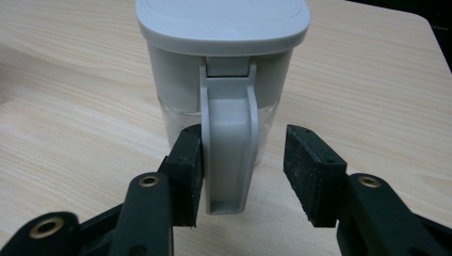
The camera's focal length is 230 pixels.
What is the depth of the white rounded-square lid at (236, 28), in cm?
9.5
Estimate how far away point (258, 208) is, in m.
0.160
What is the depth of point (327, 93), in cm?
24.1
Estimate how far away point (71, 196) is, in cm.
15.8
